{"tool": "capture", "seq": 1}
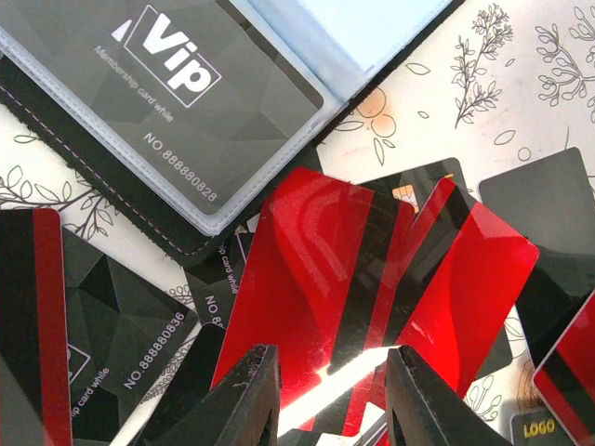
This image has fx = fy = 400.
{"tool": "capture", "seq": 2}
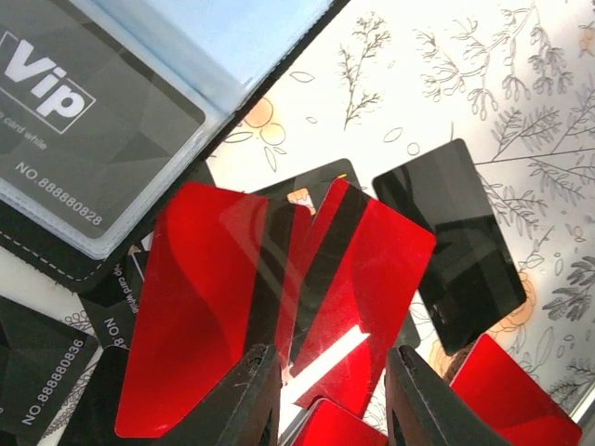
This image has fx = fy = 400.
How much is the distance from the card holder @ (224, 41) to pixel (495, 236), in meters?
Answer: 0.143
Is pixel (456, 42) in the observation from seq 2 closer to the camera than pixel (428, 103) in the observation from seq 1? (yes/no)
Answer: no
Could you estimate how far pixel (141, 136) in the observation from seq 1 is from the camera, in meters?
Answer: 0.121
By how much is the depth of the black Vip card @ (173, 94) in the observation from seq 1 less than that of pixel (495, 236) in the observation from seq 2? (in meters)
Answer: 0.060
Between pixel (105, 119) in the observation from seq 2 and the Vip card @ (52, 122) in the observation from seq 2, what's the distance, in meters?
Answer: 0.014
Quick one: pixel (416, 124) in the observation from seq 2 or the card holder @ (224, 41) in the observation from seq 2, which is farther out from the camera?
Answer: pixel (416, 124) in the observation from seq 2
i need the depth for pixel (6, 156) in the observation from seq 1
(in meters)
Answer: 0.124
